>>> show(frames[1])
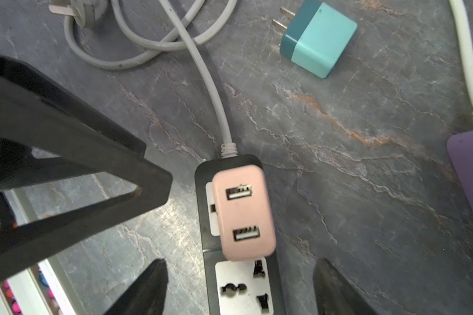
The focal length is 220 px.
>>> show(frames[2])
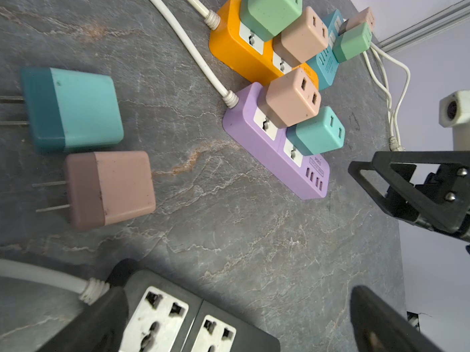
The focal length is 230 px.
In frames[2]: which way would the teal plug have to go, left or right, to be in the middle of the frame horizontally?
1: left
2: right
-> 1: left
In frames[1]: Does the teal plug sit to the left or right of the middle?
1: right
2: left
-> 1: right
